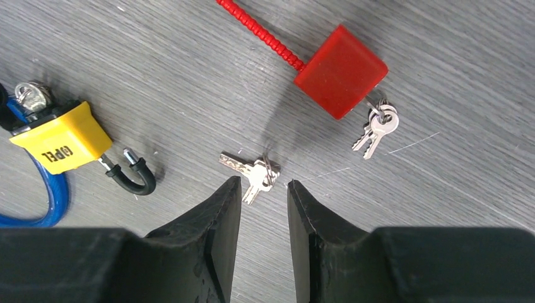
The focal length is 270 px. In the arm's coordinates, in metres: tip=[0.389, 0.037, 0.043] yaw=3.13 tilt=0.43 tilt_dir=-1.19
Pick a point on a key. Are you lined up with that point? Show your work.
Key: pixel (382, 129)
Going straight down, the gripper lands at: (272, 156)
Offset right in the image ≈ 0.062 m
Offset up in the image ≈ 0.026 m
Image right, in the arm's axes = (cos(yaw), sin(yaw)) = (cos(3.13), sin(3.13)) = (-1.000, 0.012)
Image up, in the arm's axes = (-sin(yaw), cos(yaw)) = (-0.012, -1.000)
Move = offset right × image right + offset up × image up = 0.062 × (-1.000, 0.012) + 0.026 × (-0.012, -1.000) = (-0.062, -0.025) m
Target = tip + move = (0.389, 0.037) + (-0.062, -0.025) = (0.327, 0.012) m
Distance to move = √((-0.062)² + (-0.025)²) = 0.067 m
Lined up (within 0.02 m)? 0.067 ≥ 0.02, so no
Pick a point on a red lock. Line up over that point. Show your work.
Red lock: pixel (344, 71)
Going straight down, the gripper lands at: (272, 156)
Offset right in the image ≈ 0.036 m
Offset up in the image ≈ 0.059 m
Image right, in the arm's axes = (cos(yaw), sin(yaw)) = (cos(3.13), sin(3.13)) = (-1.000, 0.012)
Image up, in the arm's axes = (-sin(yaw), cos(yaw)) = (-0.012, -1.000)
Move = offset right × image right + offset up × image up = 0.036 × (-1.000, 0.012) + 0.059 × (-0.012, -1.000) = (-0.037, -0.059) m
Target = tip + move = (0.389, 0.037) + (-0.037, -0.059) = (0.352, -0.022) m
Distance to move = √((-0.037)² + (-0.059)²) = 0.070 m
Lined up before the move (within 0.02 m)? 0.070 ≥ 0.02, so no
